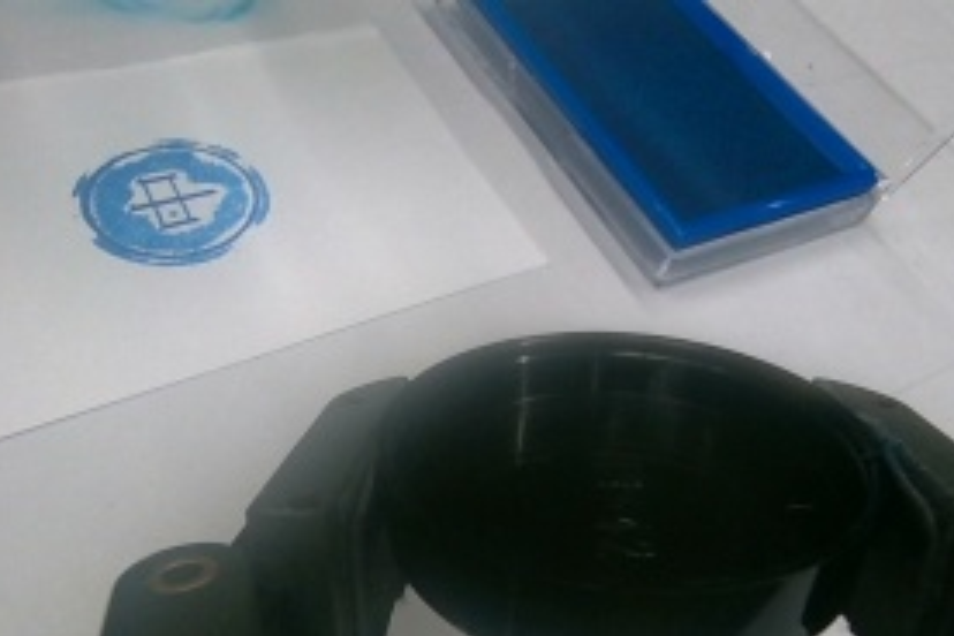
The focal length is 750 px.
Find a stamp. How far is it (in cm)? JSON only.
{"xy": [174, 198], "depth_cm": 18.5}
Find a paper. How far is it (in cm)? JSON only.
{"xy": [1, 326], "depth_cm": 15.6}
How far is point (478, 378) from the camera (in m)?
0.091
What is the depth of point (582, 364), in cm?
9.4
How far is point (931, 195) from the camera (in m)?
0.260
